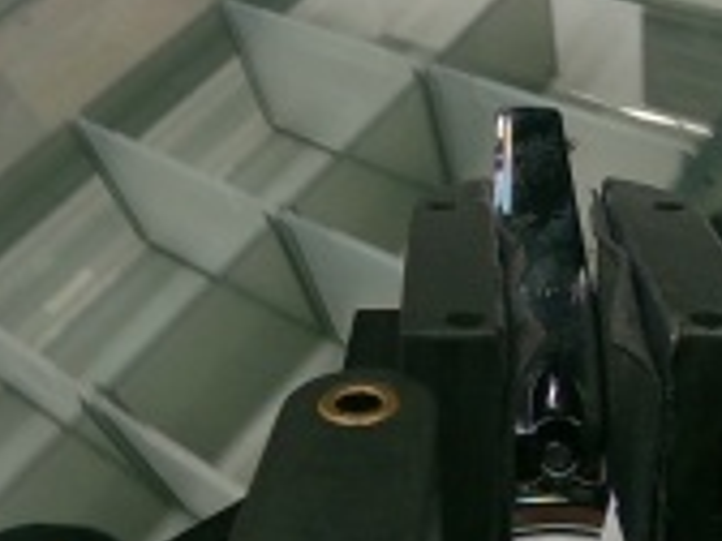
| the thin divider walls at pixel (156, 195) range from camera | 22 cm |
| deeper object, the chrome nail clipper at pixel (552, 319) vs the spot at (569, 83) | The spot at (569, 83) |
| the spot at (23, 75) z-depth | 31 cm |
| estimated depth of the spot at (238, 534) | 6 cm |
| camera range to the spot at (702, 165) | 17 cm |
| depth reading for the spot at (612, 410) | 9 cm |
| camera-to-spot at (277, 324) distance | 20 cm |
